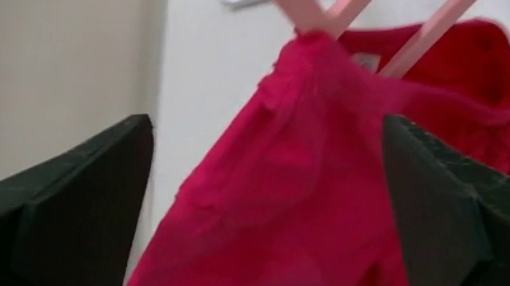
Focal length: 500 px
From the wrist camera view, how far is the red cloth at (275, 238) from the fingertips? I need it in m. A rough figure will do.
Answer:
0.18
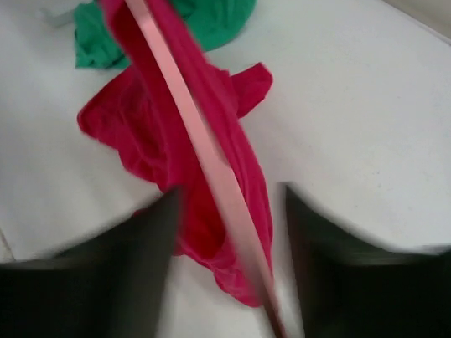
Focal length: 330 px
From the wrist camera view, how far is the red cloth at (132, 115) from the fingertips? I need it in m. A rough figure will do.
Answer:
0.31
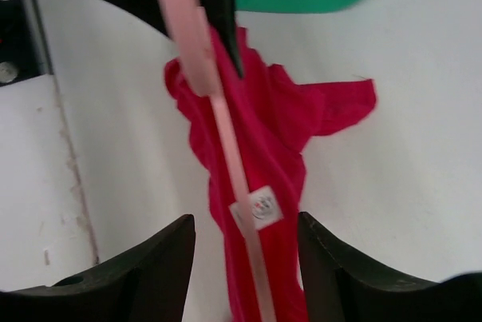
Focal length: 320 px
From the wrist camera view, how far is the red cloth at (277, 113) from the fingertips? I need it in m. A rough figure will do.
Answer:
0.25
